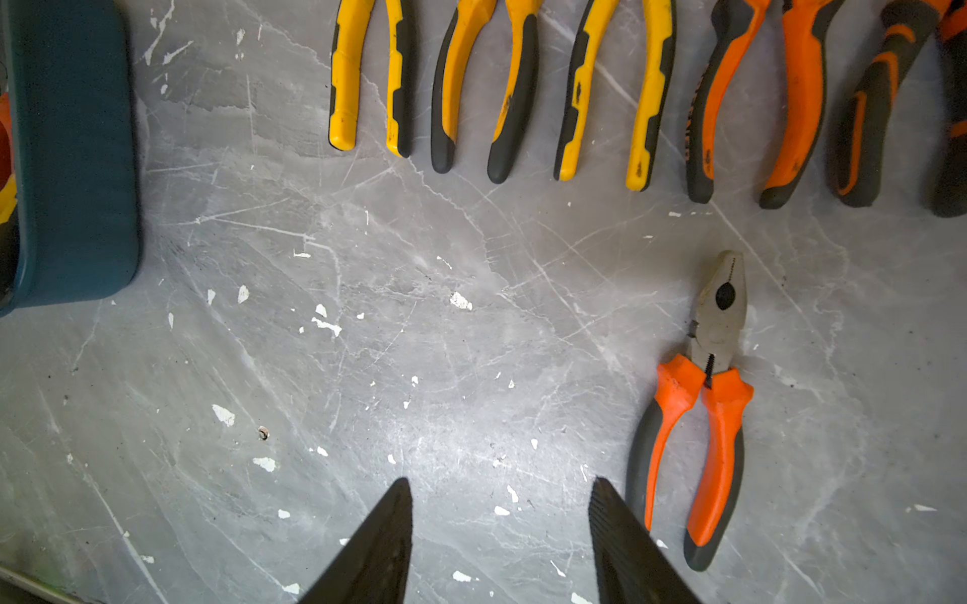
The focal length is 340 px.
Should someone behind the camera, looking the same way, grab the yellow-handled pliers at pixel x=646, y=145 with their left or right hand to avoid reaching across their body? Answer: right
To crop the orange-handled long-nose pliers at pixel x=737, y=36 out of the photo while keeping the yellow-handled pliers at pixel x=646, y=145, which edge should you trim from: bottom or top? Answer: top
